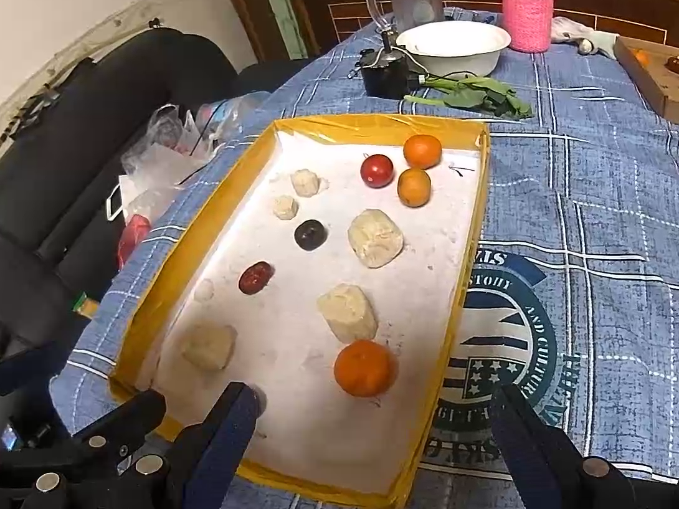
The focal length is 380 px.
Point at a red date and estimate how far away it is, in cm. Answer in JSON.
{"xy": [258, 274], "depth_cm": 29.3}
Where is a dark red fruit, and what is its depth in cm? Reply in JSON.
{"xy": [376, 170], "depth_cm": 32.3}
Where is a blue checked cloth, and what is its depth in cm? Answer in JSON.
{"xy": [670, 285], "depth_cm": 22.6}
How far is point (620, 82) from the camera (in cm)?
39.0
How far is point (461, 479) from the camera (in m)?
0.193
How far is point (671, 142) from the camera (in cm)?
29.9
